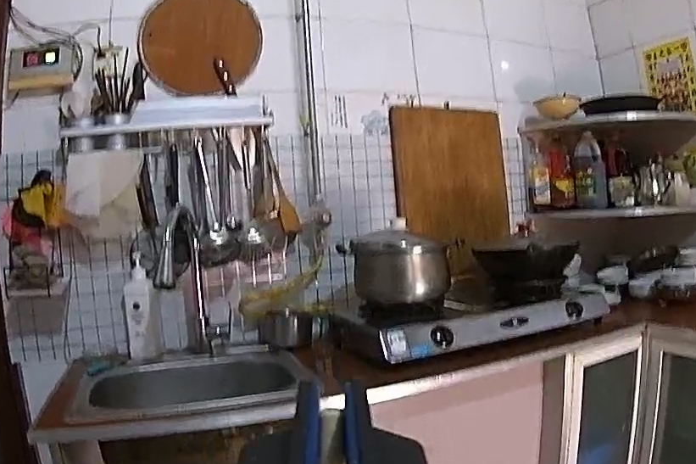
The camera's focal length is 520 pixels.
Input: Any idea how wide the pot @ 399,269 is? No need to be exact. Don't use digits.
Output: twenty-three centimetres
